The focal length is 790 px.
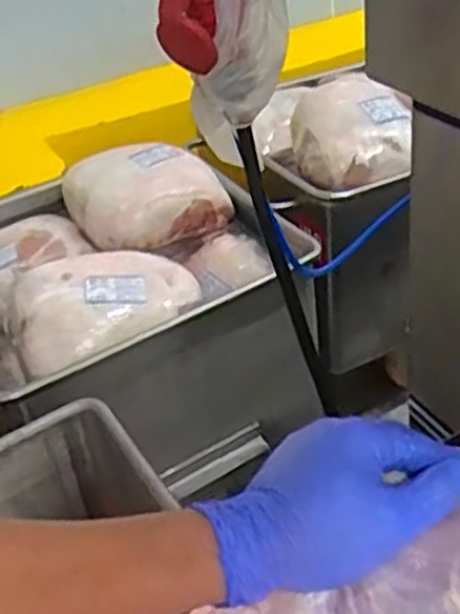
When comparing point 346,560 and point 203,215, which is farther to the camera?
point 203,215

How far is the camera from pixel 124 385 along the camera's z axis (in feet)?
4.557

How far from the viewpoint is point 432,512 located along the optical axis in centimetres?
43.2

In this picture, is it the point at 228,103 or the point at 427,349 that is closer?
the point at 228,103

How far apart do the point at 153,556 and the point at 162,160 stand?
130.2cm

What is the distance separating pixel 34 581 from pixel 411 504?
19.4 cm

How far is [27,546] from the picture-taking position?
37.4cm

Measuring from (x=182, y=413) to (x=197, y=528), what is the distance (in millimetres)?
1081

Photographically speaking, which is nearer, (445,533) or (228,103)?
(445,533)

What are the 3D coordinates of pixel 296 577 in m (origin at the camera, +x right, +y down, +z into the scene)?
(0.033, 0.133, 0.408)

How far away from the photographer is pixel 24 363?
131.8 centimetres

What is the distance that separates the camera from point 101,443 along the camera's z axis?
48.88 inches

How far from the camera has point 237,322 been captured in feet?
4.674

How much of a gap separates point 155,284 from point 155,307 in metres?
0.062

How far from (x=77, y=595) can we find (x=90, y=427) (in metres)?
0.864

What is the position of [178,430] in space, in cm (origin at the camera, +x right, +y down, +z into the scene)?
(-9.6, 22.3, 148.3)

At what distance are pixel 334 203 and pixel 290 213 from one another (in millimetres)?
150

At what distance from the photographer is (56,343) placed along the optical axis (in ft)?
4.297

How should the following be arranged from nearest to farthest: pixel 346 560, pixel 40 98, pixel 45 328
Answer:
pixel 346 560
pixel 45 328
pixel 40 98

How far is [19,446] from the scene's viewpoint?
118.2 centimetres

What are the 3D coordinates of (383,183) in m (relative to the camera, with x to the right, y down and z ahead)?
(0.312, -0.251, 1.573)

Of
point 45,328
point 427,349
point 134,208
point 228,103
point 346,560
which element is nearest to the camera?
point 346,560

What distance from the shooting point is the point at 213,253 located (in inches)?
62.45
